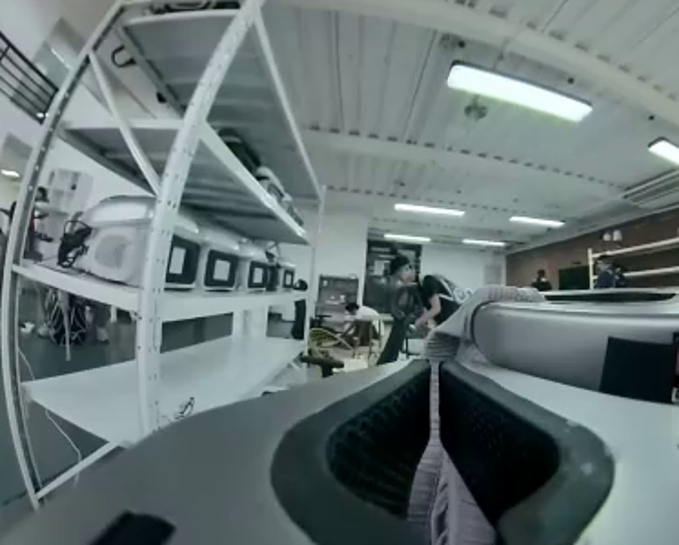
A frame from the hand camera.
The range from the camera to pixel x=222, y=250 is 1.21 m.
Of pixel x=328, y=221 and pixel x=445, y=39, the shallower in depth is pixel x=445, y=39.
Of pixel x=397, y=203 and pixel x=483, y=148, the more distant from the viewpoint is pixel x=397, y=203.
